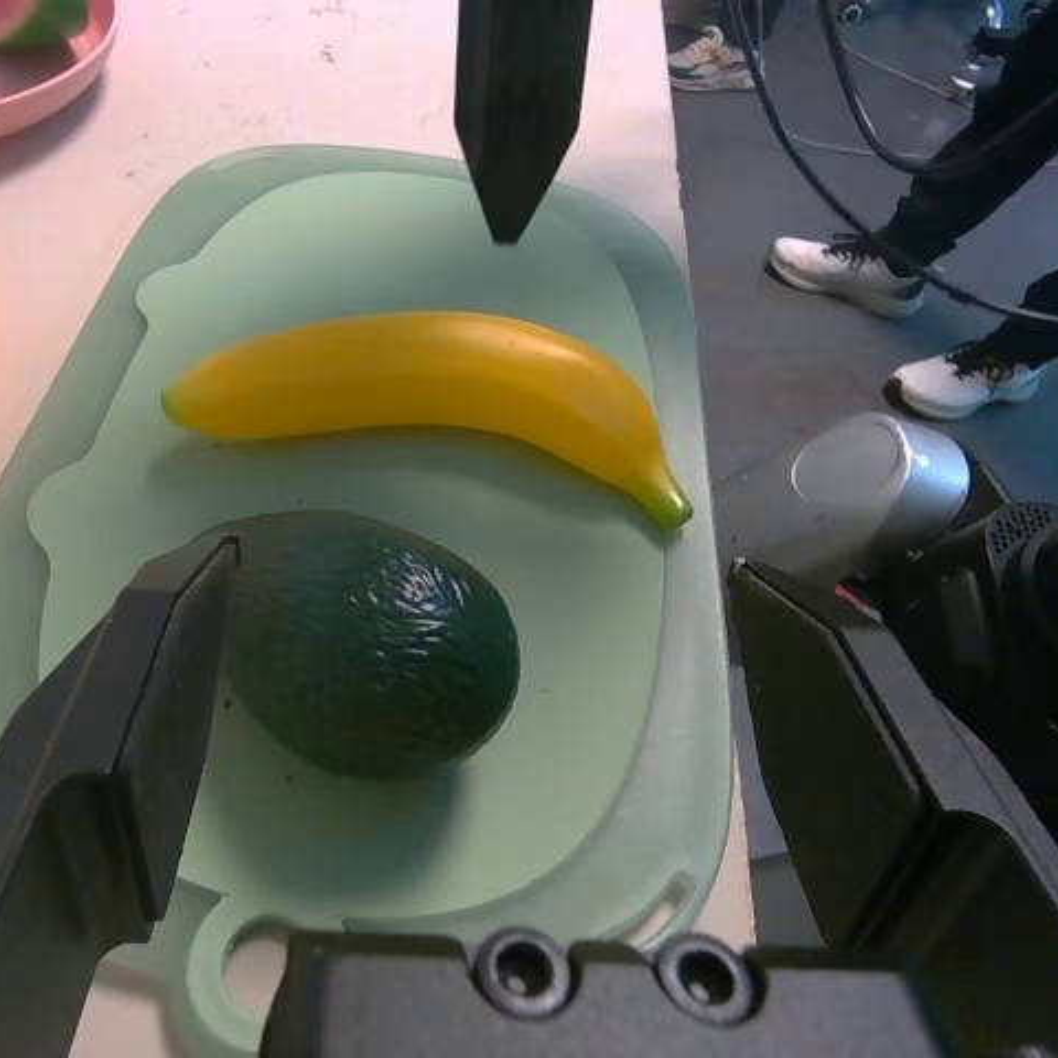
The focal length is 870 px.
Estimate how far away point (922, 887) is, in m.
0.081
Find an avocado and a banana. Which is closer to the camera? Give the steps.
Avocado: at (371, 640), depth ≈ 16.6 cm
Banana: at (503, 375), depth ≈ 25.0 cm
Compare the depths: 16.6 < 25.0
Closer: avocado
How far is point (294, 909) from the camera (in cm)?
18.5
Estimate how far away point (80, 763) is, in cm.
7.8
